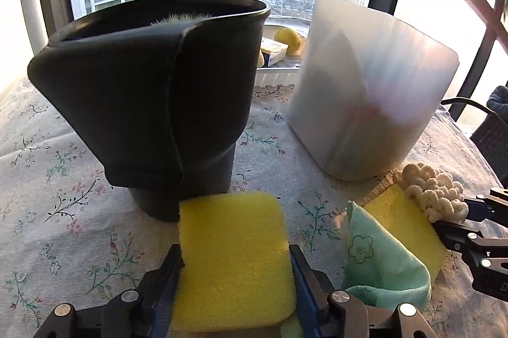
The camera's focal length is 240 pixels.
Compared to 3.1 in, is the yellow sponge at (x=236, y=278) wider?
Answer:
no
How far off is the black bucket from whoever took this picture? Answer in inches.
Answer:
2.2 in
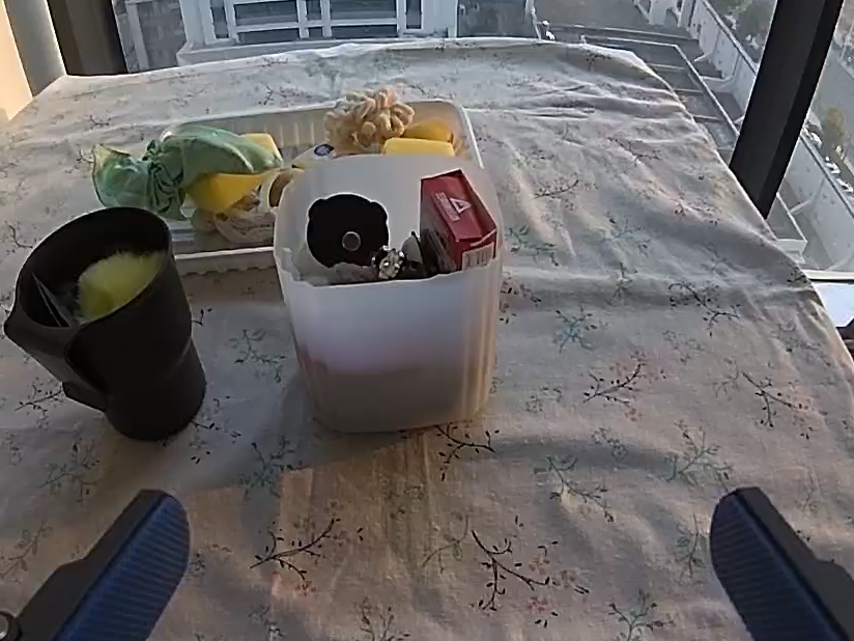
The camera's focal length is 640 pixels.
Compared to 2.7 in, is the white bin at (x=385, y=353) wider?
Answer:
yes
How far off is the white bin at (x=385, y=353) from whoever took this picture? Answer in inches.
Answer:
11.8 in
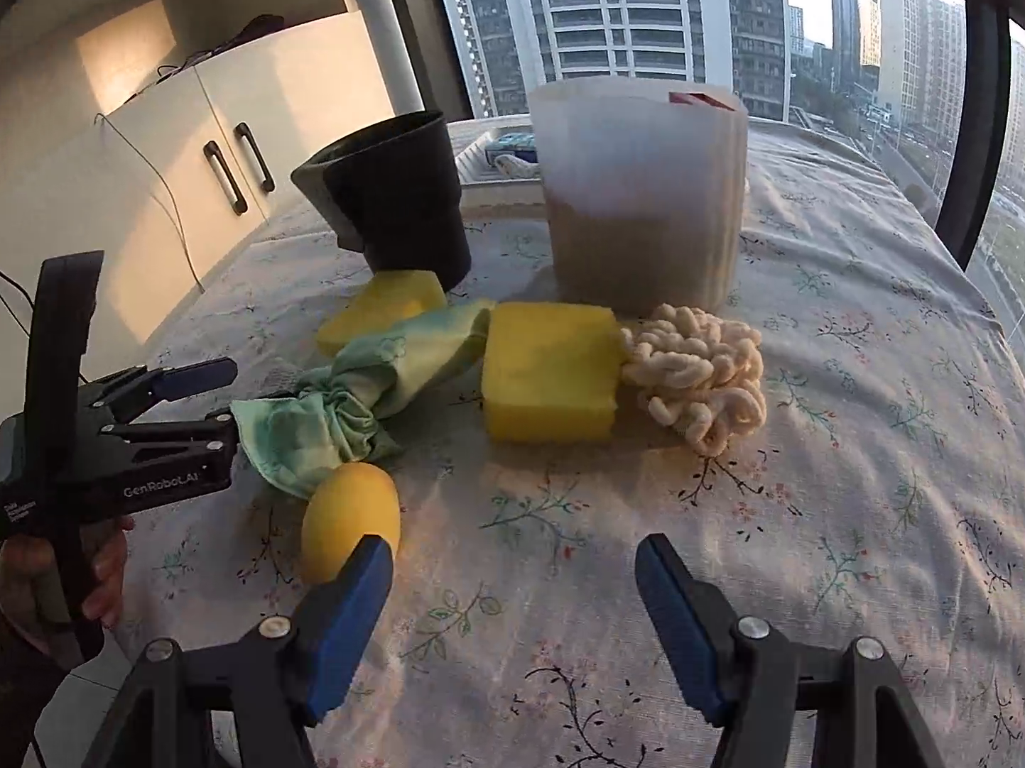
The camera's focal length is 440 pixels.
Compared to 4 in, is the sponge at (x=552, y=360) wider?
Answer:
no
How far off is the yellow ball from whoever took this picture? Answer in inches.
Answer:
6.0 in
